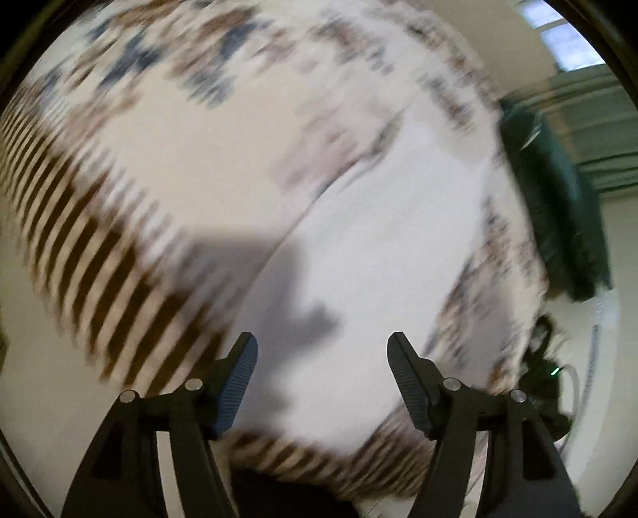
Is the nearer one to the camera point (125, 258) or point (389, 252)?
point (125, 258)

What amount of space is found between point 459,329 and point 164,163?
494 mm

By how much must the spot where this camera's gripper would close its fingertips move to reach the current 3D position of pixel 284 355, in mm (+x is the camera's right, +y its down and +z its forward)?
(-36, 49, 97)

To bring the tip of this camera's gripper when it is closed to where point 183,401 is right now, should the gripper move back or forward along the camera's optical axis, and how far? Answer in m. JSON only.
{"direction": "back", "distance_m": 0.070}

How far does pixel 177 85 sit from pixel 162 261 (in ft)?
0.70

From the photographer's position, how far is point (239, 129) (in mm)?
223

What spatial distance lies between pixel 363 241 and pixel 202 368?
22.3 cm

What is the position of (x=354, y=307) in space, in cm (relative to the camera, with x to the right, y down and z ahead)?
(3.7, 4.2, 26.8)

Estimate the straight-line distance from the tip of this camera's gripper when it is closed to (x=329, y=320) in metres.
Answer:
0.12

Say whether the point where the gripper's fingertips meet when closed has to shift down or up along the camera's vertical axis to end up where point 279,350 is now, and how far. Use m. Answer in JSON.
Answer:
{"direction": "down", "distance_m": 0.044}

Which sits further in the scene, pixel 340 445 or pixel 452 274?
pixel 452 274

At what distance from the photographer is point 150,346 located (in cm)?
17.5

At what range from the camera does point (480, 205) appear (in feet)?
1.50

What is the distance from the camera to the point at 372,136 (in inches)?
12.20

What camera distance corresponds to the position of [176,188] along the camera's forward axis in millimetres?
192

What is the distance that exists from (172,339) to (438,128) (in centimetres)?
57.5

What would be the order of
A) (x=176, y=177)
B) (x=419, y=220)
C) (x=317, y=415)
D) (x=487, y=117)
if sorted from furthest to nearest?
(x=487, y=117)
(x=419, y=220)
(x=317, y=415)
(x=176, y=177)

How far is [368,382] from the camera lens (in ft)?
0.89

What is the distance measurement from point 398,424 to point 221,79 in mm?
541

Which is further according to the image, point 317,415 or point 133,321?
point 317,415

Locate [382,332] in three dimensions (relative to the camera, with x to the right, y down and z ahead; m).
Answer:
(0.076, 0.077, 0.286)

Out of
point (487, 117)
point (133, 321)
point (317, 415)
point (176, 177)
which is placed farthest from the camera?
point (487, 117)

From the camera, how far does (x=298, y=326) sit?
0.24 meters

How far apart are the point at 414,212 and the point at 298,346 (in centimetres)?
24.7

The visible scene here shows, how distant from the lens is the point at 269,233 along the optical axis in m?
0.23

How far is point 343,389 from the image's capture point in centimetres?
25.4

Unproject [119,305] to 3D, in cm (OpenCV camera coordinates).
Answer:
(-18.4, 3.2, 16.4)
